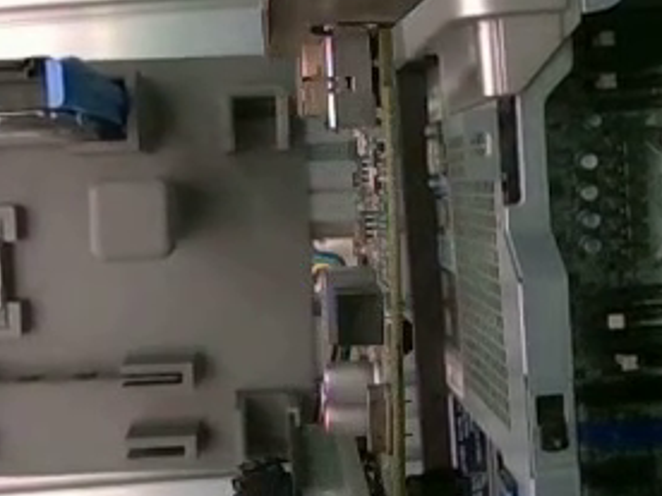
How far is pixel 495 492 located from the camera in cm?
39.9

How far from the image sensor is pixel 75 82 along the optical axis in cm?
32.1

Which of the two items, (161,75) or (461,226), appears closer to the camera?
(461,226)

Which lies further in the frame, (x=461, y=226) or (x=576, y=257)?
(x=576, y=257)

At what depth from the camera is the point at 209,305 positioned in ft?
1.567

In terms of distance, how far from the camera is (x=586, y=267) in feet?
1.550

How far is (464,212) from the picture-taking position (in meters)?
0.402

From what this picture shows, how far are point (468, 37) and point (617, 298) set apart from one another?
199 mm

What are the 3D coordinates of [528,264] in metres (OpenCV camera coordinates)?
(0.066, 0.006, 0.321)

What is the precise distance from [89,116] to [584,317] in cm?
26.1

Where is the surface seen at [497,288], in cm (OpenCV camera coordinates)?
(6.0, 1.5, 34.6)

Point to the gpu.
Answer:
(387,236)

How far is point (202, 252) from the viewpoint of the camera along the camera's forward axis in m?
0.476

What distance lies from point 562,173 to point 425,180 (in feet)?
0.222

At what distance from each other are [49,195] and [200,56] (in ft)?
0.337

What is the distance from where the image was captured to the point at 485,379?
386 mm

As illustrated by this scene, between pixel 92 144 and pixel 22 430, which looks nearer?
pixel 92 144

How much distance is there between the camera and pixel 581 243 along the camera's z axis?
18.49 inches
